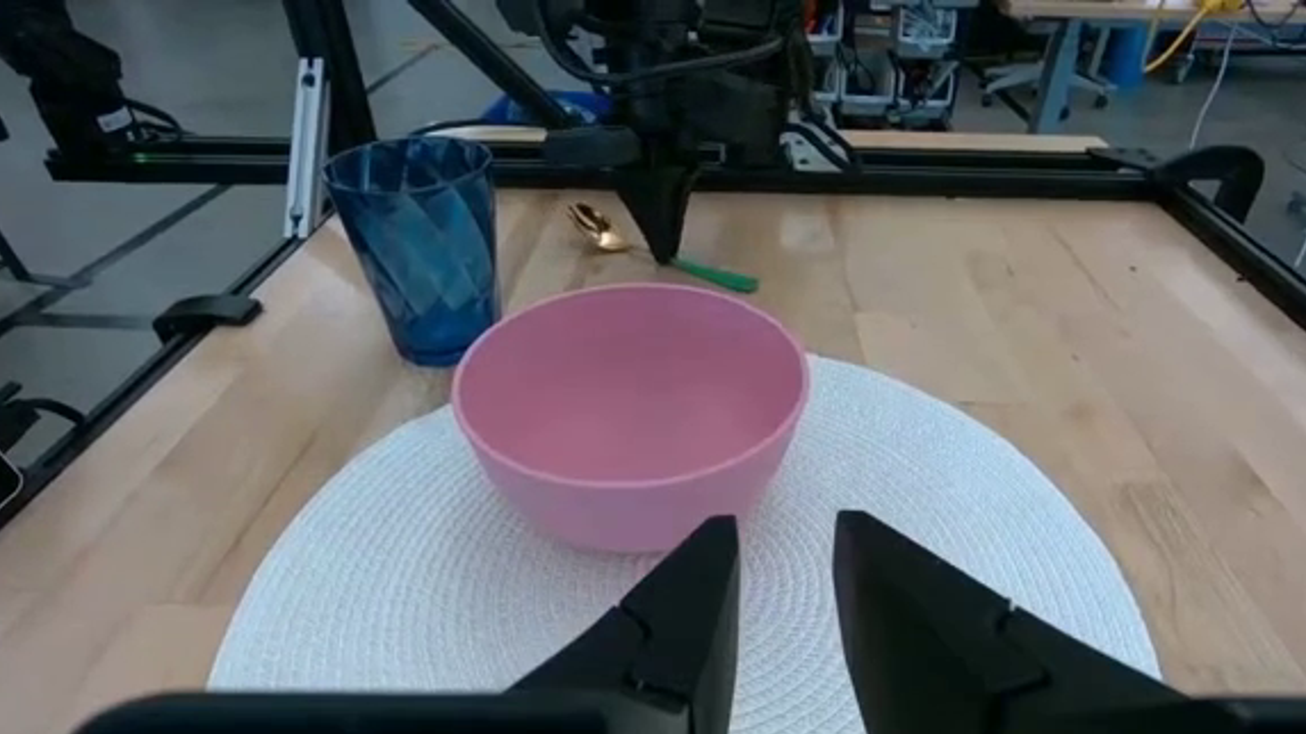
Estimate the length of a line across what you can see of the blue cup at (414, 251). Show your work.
Real size ≈ 7.4 cm
Edge pixels: (366, 271), (493, 220)
Apparent size = √((493 − 366)² + (271 − 220)²) = 137 px
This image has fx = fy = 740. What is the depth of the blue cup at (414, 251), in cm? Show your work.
Distance = focal length × real size / apparent size = 740 × 7.4 / 137 = 40.0 cm
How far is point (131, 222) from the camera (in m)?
2.570
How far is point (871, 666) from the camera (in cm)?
8.7
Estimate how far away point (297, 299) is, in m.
0.506
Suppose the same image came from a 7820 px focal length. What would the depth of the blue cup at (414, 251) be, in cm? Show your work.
Distance = focal length × real size / apparent size = 7820 × 7.4 / 137 = 422.4 cm
